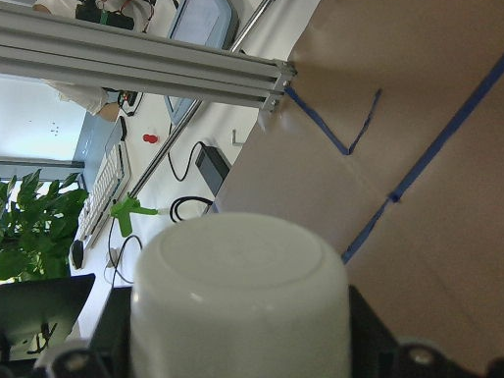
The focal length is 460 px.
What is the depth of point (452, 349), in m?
0.40
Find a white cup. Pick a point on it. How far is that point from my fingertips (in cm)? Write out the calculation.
Where the fingertips would meet: pixel (231, 306), depth ≈ 16.0 cm
White cup: pixel (240, 294), depth ≈ 10.4 cm
Ahead = object depth − fingertip depth = 10.4 − 16.0 = -5.6 cm
Right of the fingertips ≈ -0.2 cm
Down from the fingertips ≈ -2.3 cm
Total distance = √(ahead² + right² + down²) = √((-5.6)² + (-0.2)² + (-2.3)²) = 6.1 cm
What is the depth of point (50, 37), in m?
0.46
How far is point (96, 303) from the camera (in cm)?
143.7
